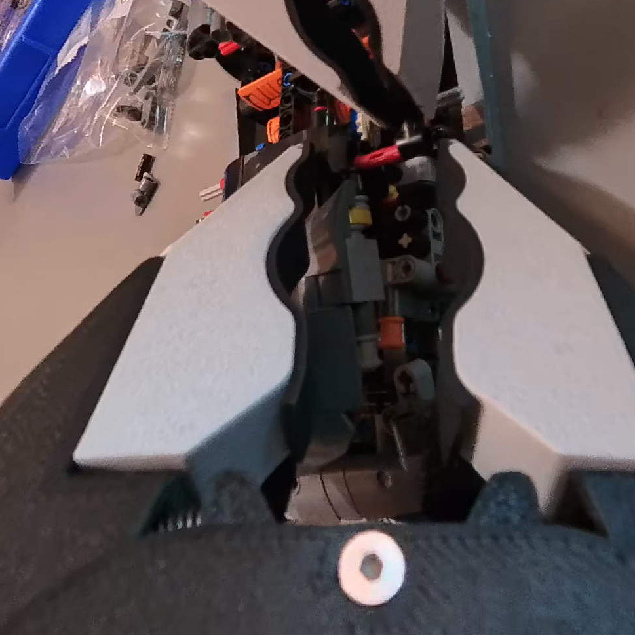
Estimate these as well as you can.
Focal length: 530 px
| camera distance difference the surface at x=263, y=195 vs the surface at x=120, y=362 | 27 mm |
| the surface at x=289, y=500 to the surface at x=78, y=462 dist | 88 mm |
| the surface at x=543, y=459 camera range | 65 mm |
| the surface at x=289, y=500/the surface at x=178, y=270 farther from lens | the surface at x=289, y=500 |
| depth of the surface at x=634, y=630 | 50 mm |
